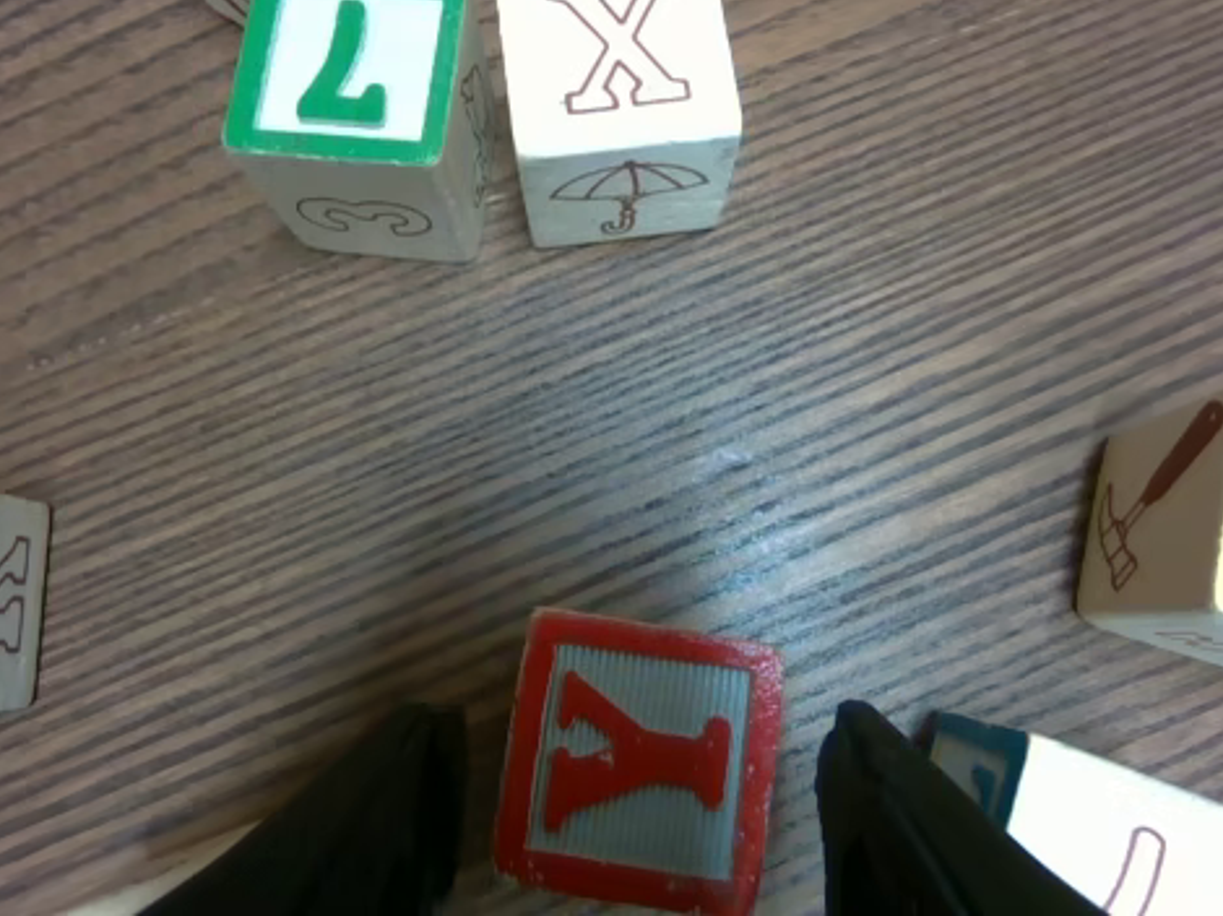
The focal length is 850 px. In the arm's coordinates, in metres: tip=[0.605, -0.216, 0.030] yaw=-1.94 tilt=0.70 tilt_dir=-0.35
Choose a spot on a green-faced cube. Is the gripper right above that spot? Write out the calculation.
Green-faced cube: pixel (357, 136)
Where the gripper would land: (604, 749)
Gap right in the image ≈ -0.033 m
Gap up in the image ≈ 0.075 m
Image right, in the arm's axes = (cos(yaw), sin(yaw)) = (cos(-1.94), sin(-1.94)) = (-0.361, -0.933)
Image up, in the arm's axes = (-sin(yaw), cos(yaw)) = (0.933, -0.361)
Move = gap right × image right + gap up × image up = -0.033 × (-0.361, -0.933) + 0.075 × (0.933, -0.361) = (0.082, 0.004) m
New position = tip + move = (0.605, -0.216) + (0.082, 0.004) = (0.687, -0.212) m
Length of the move = √(0.082² + 0.004²) = 0.082 m
Lined up (within 0.02 m)? 0.082 ≥ 0.02, so no
